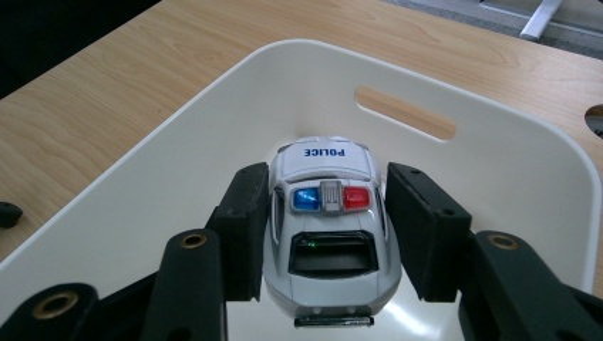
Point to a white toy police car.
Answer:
[323,161]

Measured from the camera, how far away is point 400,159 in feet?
0.762

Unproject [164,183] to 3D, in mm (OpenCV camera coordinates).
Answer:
(-84, 9, 190)

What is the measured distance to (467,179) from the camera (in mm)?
205

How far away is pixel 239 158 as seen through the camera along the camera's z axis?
0.782 feet

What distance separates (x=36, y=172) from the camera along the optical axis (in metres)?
0.290

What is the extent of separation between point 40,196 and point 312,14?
0.354 m

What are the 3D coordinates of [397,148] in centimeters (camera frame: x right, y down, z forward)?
(7.1, -1.6, 22.6)

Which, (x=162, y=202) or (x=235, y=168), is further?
(x=235, y=168)

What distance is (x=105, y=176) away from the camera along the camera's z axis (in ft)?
0.520

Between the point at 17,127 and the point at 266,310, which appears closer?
the point at 266,310

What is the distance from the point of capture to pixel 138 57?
14.73 inches

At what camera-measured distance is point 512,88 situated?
295 mm

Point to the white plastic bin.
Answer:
[498,164]

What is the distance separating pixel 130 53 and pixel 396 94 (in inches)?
13.48

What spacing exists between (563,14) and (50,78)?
1879mm

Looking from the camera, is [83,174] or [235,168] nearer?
[235,168]

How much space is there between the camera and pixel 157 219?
19.6 centimetres

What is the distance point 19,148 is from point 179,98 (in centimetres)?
16.4
